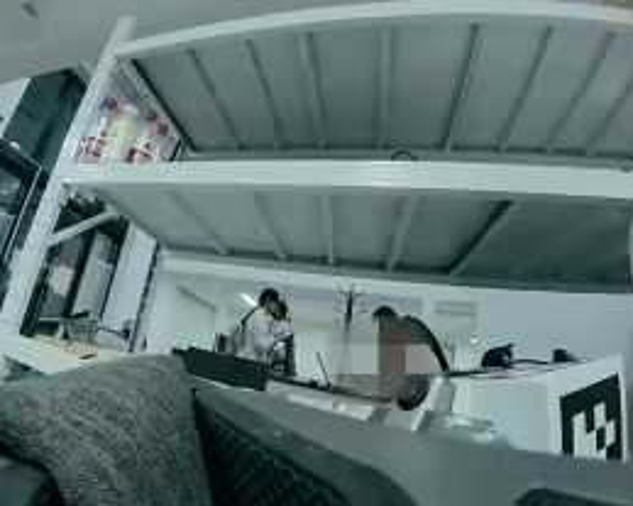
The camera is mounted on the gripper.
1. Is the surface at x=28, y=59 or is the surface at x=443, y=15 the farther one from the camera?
the surface at x=28, y=59
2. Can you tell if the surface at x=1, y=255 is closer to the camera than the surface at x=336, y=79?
no
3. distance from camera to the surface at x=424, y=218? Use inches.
roughly 33.6 inches
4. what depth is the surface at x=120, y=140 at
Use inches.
roughly 29.7 inches
